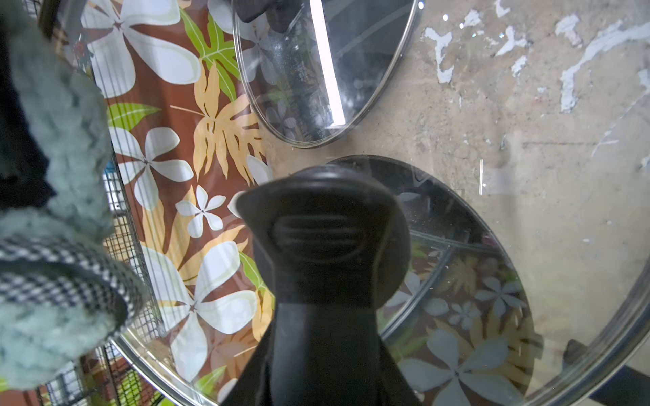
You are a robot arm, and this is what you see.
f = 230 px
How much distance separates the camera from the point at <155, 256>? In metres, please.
0.414 m
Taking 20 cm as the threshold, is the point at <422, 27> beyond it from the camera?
Yes
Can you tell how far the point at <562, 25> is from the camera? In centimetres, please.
18.7 cm
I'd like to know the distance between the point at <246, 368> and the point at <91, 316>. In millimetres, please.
60 mm
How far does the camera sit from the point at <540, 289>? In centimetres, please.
23.1 cm
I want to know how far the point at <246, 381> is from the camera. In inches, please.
2.6 in
